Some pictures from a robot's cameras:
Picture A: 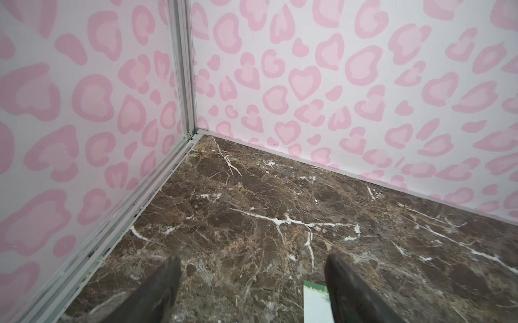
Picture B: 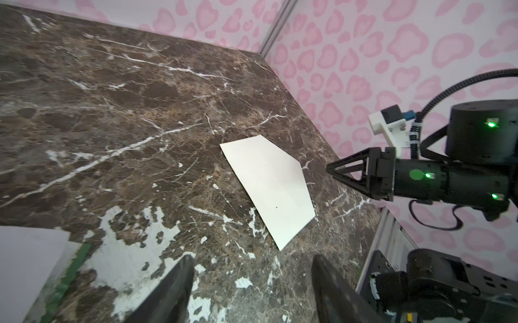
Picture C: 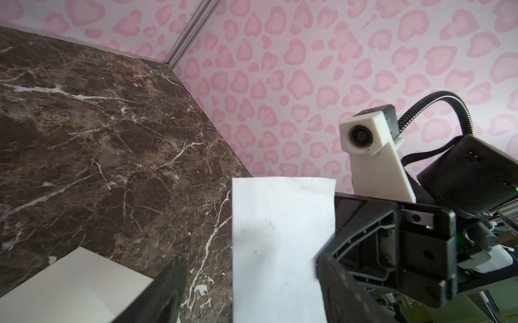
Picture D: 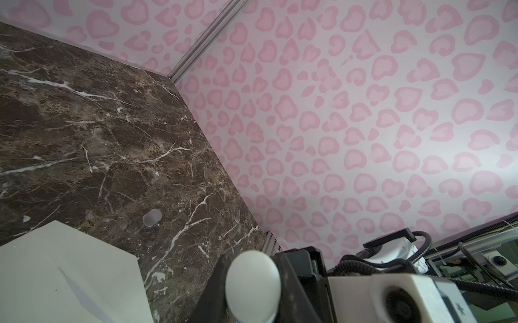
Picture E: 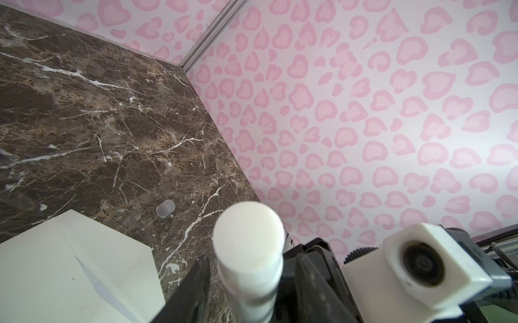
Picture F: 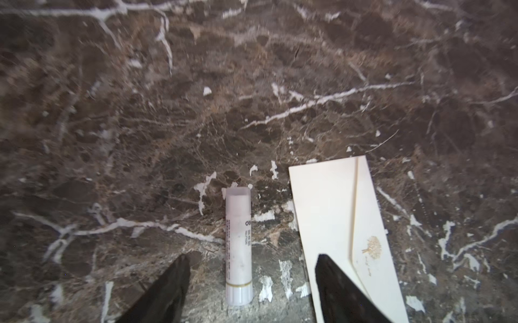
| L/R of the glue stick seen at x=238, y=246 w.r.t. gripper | Left |
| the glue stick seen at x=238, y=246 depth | 16.6 cm |
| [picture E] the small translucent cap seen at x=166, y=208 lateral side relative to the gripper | Left |
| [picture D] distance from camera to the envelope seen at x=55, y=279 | 22.8 cm |
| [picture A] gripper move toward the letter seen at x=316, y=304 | 10.1 cm right / 22.4 cm down / 9.5 cm forward |
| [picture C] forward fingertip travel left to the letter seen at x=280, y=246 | 1.7 cm |
